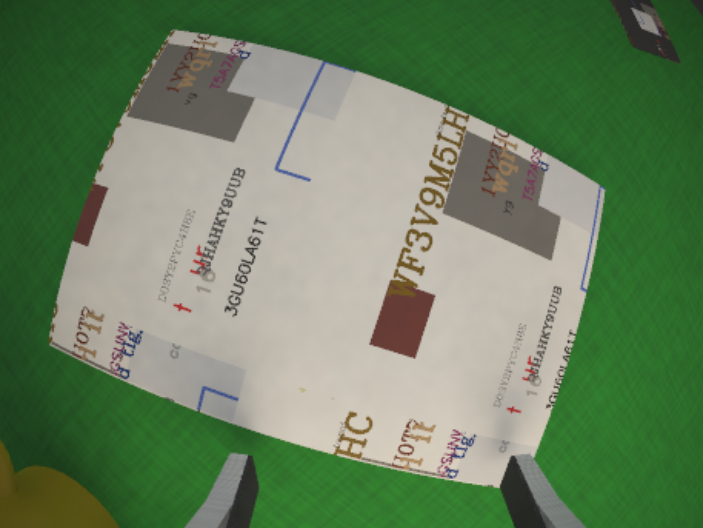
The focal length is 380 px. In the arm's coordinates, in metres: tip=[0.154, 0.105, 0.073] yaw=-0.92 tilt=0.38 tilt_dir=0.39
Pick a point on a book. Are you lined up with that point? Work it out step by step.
Book: pixel (329, 262)
Spot straight below the gripper: (374, 455)
Gap right in the image ≈ -0.017 m
Gap up in the image ≈ 0.065 m
Image right, in the arm's axes = (cos(yaw), sin(yaw)) = (cos(-0.92), sin(-0.92)) = (0.606, -0.796)
Image up, in the arm's axes = (-sin(yaw), cos(yaw)) = (0.796, 0.606)
Move = gap right × image right + gap up × image up = -0.017 × (0.606, -0.796) + 0.065 × (0.796, 0.606) = (0.041, 0.053) m
New position = tip + move = (0.154, 0.105) + (0.041, 0.053) = (0.195, 0.158) m
Distance to move = √(0.041² + 0.053²) = 0.067 m
Lined up (within 0.02 m)? 0.067 ≥ 0.02, so no
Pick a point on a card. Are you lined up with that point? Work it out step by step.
Card: pixel (633, 6)
Spot straight below the gripper: (374, 455)
Gap right in the image ≈ 0.160 m
Gap up in the image ≈ 0.246 m
Image right, in the arm's axes = (cos(yaw), sin(yaw)) = (cos(-0.92), sin(-0.92)) = (0.606, -0.796)
Image up, in the arm's axes = (-sin(yaw), cos(yaw)) = (0.796, 0.606)
Move = gap right × image right + gap up × image up = 0.160 × (0.606, -0.796) + 0.246 × (0.796, 0.606) = (0.293, 0.022) m
New position = tip + move = (0.154, 0.105) + (0.293, 0.022) = (0.447, 0.127) m
Distance to move = √(0.293² + 0.022²) = 0.294 m
Lined up (within 0.02 m)? 0.294 ≥ 0.02, so no
